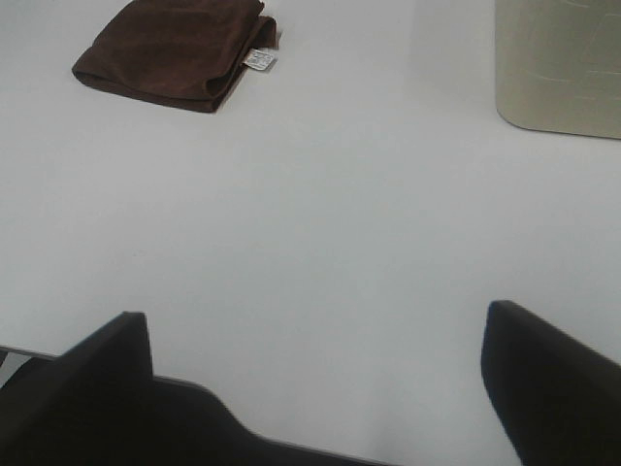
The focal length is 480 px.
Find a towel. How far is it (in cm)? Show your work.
Position in the image: (176, 49)
Opposite edges: (80, 56), (276, 56)
Apparent size = 276 - 80 = 196 px
Physical size: about 19.7 cm
Distance = focal length * physical size / apparent size = 480 * 19.7 / 196 = 48.2 cm
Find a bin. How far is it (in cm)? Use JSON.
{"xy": [558, 63], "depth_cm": 35.2}
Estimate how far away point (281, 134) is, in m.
0.447
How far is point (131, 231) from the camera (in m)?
0.397
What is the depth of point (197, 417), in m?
0.317
